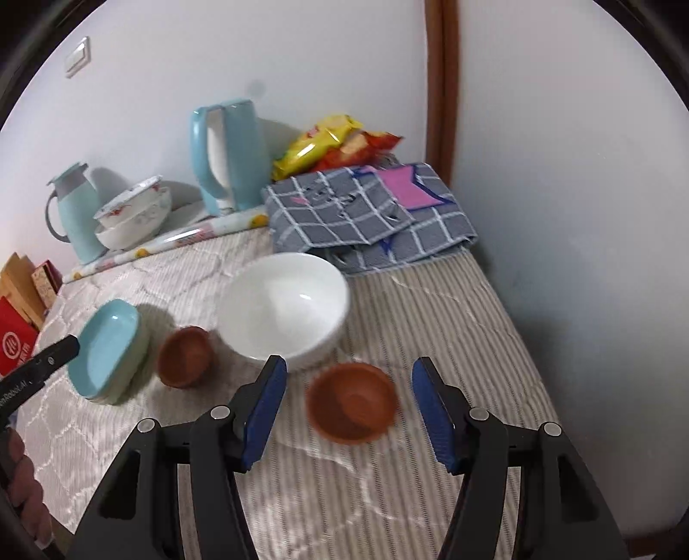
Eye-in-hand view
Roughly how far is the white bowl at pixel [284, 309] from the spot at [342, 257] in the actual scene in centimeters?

About 10.1 centimeters

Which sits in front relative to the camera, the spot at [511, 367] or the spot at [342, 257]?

The spot at [511, 367]

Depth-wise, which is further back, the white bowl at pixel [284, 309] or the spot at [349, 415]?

The white bowl at pixel [284, 309]

